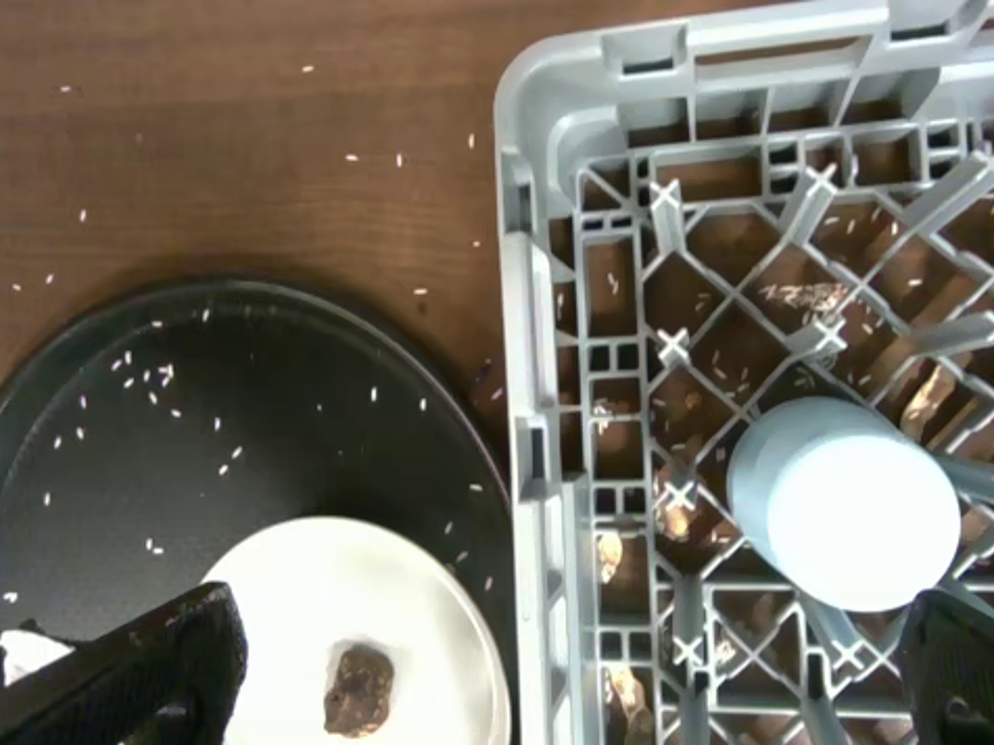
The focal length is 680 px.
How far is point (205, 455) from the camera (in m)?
0.374
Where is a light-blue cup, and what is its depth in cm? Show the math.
Pixel: (844, 499)
Edges: (784, 575), (902, 434)
Apparent size = √((902 − 784)² + (575 − 434)²) = 184 px
Real size ≈ 5.7 cm
Depth = focal length × real size / apparent size = 680 × 5.7 / 184 = 21.1 cm
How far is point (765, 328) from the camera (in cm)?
31.6
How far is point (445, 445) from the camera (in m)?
0.346
